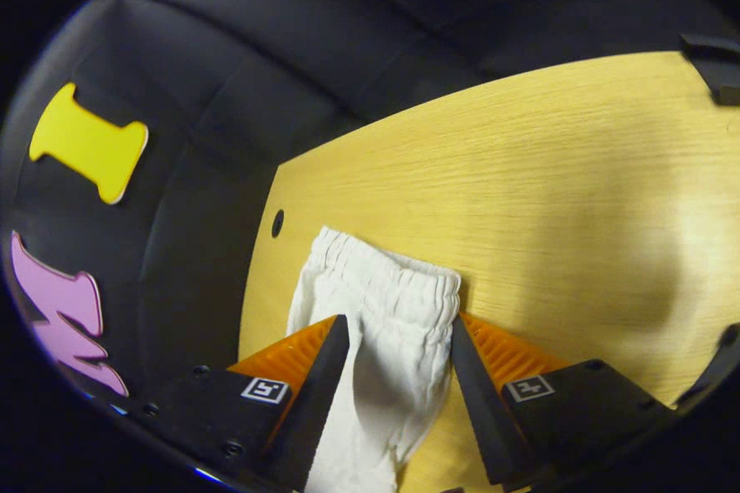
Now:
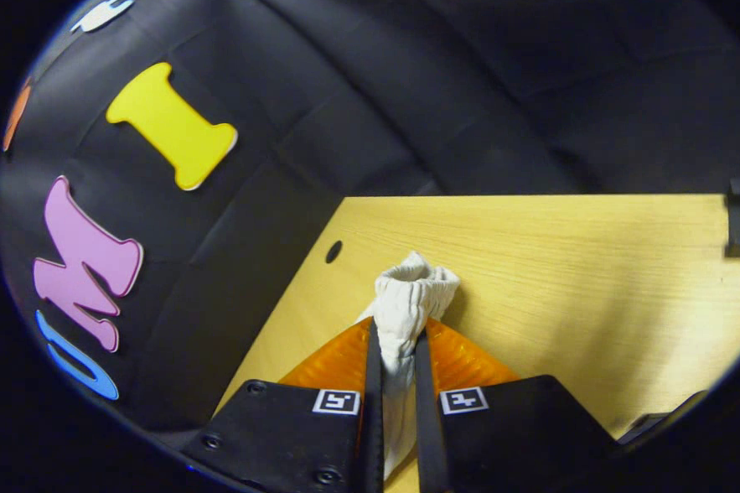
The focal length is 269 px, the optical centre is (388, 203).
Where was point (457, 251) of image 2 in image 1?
[399, 171]
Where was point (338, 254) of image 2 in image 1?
[282, 224]
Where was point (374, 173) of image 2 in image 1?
[300, 136]
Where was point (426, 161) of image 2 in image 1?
[352, 107]
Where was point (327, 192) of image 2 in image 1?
[258, 165]
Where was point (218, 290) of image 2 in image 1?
[180, 300]
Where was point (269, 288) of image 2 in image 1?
[229, 283]
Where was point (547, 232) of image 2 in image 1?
[501, 115]
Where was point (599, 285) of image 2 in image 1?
[595, 152]
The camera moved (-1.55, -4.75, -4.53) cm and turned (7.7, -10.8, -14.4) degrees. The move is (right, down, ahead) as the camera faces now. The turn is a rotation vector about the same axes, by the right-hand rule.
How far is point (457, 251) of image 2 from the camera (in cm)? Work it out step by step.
Same point in image 1: (399, 171)
Lens distortion: too large to triangulate
Depth ≈ 26.4 cm
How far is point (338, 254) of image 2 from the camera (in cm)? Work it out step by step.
Same point in image 1: (282, 224)
Lens distortion: too large to triangulate
Depth ≈ 51.1 cm
